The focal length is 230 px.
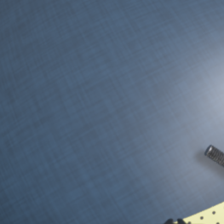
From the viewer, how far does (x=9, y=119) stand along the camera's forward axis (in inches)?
7.47

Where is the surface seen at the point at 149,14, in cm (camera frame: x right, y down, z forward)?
(3.0, -8.9, 19.0)

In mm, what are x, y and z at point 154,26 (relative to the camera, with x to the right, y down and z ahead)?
(35, -76, 188)

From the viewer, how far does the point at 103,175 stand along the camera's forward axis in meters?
0.172

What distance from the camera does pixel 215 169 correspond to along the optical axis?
161mm

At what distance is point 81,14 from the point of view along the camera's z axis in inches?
7.81

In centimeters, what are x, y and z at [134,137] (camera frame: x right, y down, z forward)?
(1.8, 2.0, 17.3)

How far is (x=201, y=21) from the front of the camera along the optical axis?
0.184 m

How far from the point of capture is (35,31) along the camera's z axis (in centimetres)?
20.1

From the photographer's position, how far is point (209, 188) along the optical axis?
0.522ft

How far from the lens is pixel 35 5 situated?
0.681 ft

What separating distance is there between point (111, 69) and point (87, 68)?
0.067 feet

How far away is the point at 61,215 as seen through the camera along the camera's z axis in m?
0.171
